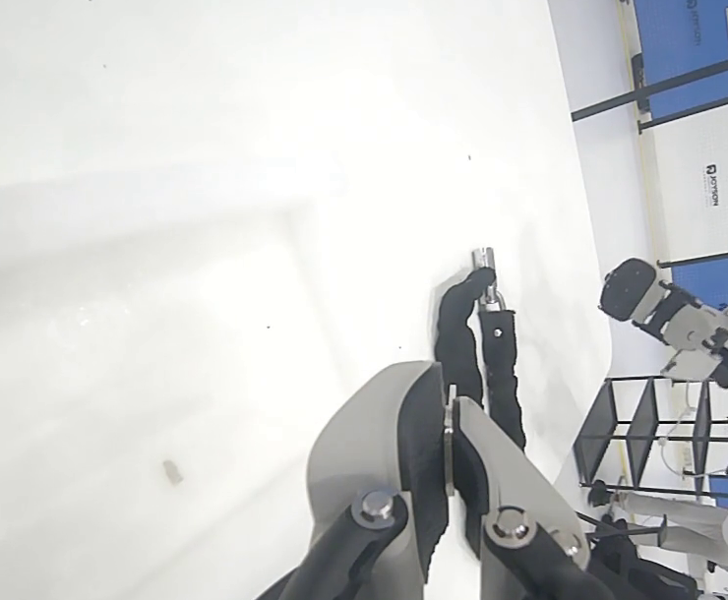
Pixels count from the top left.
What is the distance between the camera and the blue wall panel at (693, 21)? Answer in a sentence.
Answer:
In this image, the depth of the blue wall panel at (693, 21) is roughly 3.393 metres.
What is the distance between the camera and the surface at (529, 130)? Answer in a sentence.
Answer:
In this image, the depth of the surface at (529, 130) is roughly 0.581 metres.
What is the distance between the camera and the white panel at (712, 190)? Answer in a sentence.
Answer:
In this image, the depth of the white panel at (712, 190) is roughly 3.564 metres.
